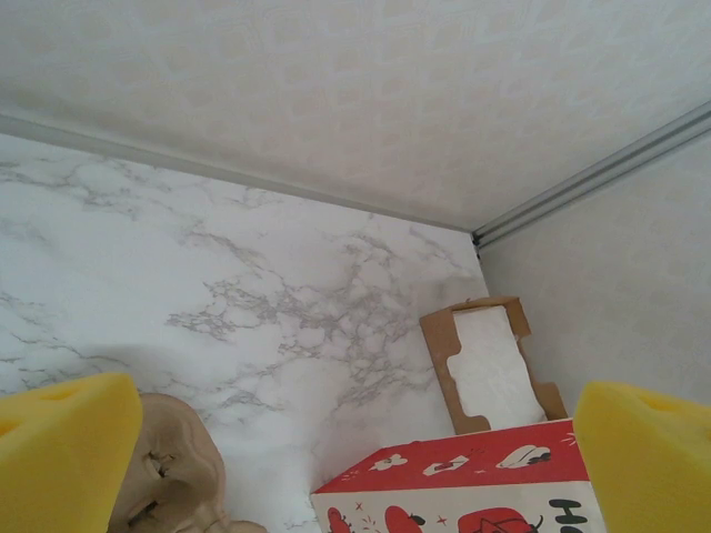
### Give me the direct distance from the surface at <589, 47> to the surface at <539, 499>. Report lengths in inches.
Around 16.8 inches.

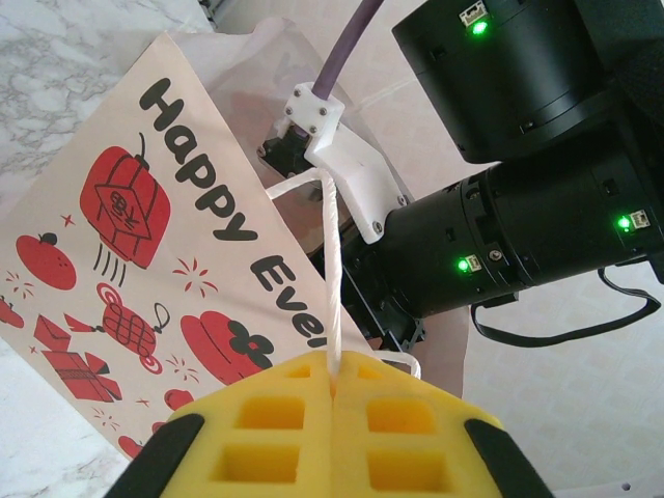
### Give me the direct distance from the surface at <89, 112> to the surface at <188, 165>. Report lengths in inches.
Around 13.0 inches.

